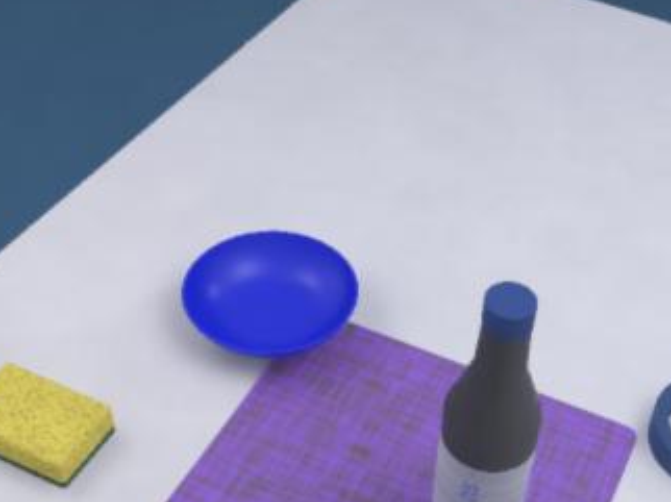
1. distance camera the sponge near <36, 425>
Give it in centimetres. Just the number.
83.1
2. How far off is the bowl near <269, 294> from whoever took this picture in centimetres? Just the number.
96.3
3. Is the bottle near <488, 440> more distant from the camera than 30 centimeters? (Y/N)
Y
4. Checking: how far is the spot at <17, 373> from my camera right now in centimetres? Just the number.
86.7
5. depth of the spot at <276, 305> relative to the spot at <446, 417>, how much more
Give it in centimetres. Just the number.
25.9
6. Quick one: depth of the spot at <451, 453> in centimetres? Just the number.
70.4
